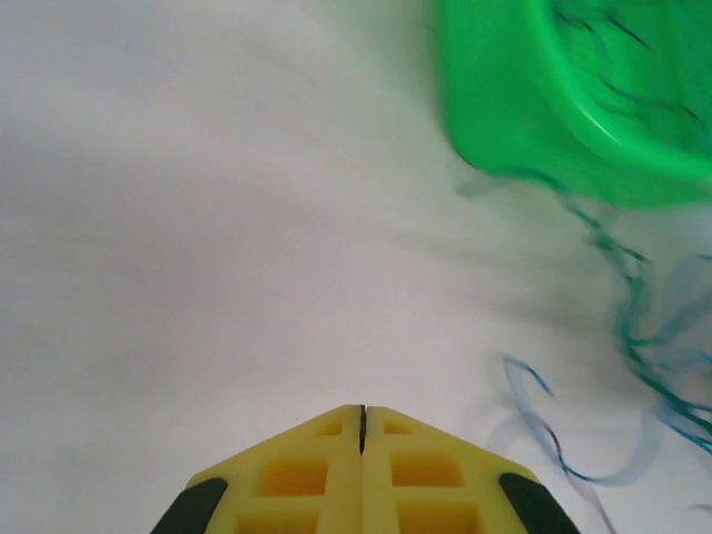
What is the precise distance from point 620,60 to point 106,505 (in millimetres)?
444

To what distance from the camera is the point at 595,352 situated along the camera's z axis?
0.903 ft

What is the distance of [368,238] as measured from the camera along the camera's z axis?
21.9cm

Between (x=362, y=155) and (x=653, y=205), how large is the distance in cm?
19.2

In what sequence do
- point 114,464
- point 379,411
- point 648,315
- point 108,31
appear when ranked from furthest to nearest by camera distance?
point 648,315, point 108,31, point 114,464, point 379,411

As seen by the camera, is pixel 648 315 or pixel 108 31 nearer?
pixel 108 31

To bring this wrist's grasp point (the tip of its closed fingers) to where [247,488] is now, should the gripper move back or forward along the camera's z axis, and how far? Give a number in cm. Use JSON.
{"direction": "back", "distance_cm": 3.2}

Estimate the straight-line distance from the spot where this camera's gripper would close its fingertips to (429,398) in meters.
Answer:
0.130

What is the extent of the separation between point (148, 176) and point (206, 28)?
0.081 metres

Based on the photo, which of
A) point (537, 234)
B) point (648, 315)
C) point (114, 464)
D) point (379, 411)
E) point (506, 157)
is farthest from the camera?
point (648, 315)

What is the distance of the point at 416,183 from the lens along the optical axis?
0.240 m

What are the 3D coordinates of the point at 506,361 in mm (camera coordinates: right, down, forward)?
(83, 52, 242)

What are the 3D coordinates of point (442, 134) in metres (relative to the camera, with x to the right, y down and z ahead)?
(0.050, -0.078, 0.257)

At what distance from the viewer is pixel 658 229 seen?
13.23 inches

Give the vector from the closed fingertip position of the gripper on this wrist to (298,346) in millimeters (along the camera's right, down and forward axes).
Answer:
(-27, 0, 98)

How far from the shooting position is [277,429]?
0.591ft

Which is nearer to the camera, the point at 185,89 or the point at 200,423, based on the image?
the point at 200,423

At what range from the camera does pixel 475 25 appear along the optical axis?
0.219m

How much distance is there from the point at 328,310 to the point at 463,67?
14.7 centimetres

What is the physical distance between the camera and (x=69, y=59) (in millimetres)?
175

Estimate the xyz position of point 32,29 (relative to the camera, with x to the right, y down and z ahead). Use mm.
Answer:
(-128, -94, 172)

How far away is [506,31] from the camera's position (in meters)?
0.192

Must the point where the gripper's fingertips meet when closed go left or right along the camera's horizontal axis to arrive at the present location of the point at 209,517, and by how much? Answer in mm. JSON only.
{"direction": "left", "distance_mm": 20}

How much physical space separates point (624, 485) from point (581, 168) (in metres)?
0.192

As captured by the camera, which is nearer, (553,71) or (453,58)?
(553,71)

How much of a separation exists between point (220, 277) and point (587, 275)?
235 mm

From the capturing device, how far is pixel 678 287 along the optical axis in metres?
0.332
